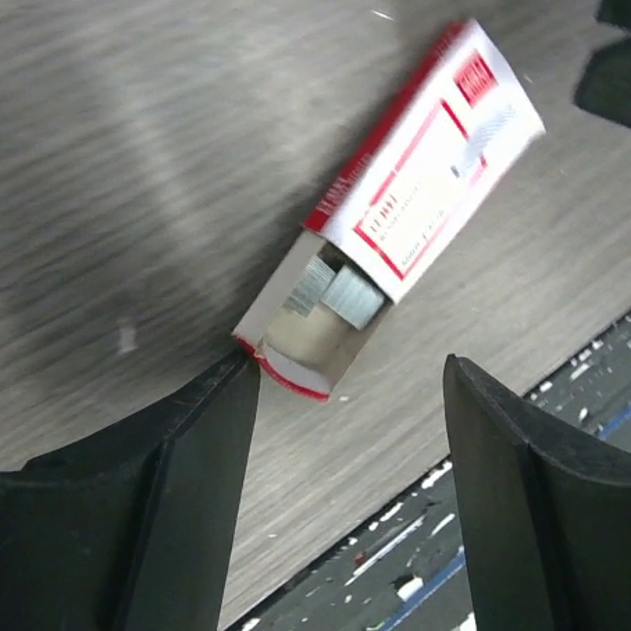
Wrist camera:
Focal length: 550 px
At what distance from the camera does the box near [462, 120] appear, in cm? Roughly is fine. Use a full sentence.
The depth of the box near [462, 120] is 14cm.
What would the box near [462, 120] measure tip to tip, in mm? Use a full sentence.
In real life, the box near [462, 120] is about 107mm long.
